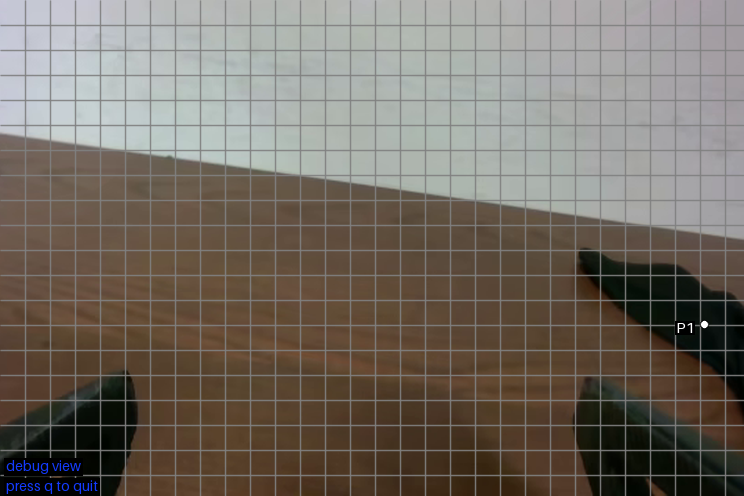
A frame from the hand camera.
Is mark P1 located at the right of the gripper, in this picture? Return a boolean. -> true
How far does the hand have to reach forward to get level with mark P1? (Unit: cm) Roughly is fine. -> 25
